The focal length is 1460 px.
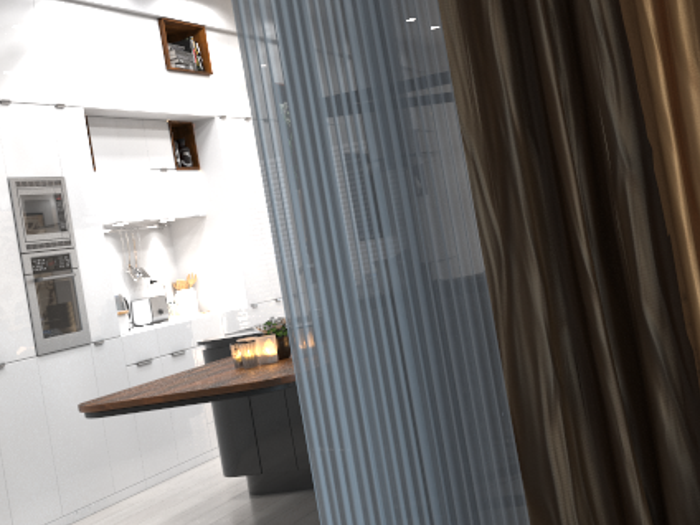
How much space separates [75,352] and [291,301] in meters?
5.32

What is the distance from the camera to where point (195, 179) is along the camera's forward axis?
1092 centimetres

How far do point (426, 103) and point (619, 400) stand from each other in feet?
2.60

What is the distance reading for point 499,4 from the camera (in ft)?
10.3

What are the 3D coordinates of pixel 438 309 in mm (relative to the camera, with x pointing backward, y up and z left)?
(-3328, -106, -200)

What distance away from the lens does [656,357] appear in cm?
308

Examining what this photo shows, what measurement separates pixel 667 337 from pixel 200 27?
8.19 m

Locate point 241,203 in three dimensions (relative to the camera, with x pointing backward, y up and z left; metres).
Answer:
(-11.12, 0.45, 0.82)

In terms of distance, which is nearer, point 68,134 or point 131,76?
point 68,134

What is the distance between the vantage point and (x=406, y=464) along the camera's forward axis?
11.0ft

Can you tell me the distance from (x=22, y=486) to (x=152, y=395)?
2155 mm

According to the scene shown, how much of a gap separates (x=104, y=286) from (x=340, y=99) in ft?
19.0

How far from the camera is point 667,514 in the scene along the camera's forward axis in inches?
121

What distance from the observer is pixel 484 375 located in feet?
10.8

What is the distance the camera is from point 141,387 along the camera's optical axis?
6.59 metres

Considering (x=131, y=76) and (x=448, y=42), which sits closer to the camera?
(x=448, y=42)

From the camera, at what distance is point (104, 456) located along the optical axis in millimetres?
8660

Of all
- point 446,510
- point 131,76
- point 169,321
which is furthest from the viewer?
point 169,321

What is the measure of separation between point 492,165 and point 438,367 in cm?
50

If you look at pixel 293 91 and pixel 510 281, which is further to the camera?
pixel 293 91

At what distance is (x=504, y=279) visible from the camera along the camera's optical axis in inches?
122

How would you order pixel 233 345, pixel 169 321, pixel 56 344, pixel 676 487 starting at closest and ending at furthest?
1. pixel 676 487
2. pixel 233 345
3. pixel 56 344
4. pixel 169 321

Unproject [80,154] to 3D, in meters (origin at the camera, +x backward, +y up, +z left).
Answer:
(-8.93, 0.66, 1.65)
